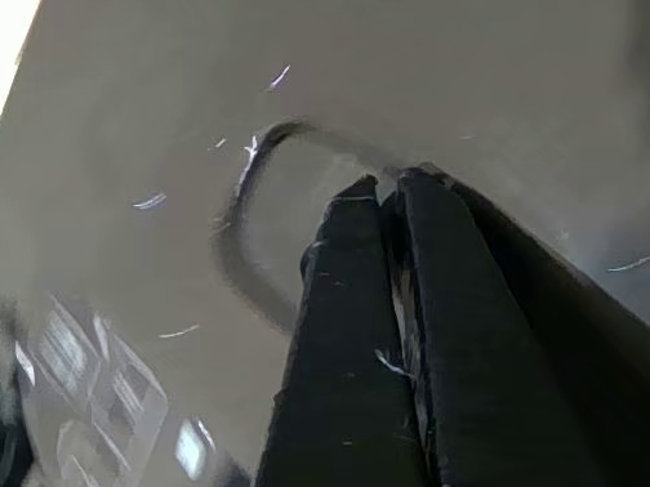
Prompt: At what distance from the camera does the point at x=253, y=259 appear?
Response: about 187 mm

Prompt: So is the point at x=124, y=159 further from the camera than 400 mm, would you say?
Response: nope

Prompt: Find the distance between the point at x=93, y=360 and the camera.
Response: about 222 mm

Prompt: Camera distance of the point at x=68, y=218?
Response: about 229 mm

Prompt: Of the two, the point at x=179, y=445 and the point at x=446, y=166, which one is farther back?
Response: the point at x=179, y=445

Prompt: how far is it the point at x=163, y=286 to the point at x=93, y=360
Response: about 34 mm

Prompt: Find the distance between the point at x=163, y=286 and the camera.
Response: about 205 mm

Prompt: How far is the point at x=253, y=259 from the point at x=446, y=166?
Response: about 53 mm

